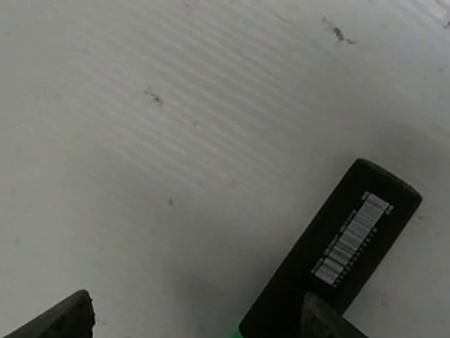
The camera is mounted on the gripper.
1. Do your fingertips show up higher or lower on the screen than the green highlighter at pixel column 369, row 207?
In the 2D image, the fingertips appear lower than the green highlighter at pixel column 369, row 207.
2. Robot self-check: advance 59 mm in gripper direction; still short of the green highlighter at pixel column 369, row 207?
nope
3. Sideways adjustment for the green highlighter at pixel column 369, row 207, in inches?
Maybe 2.0 in right.
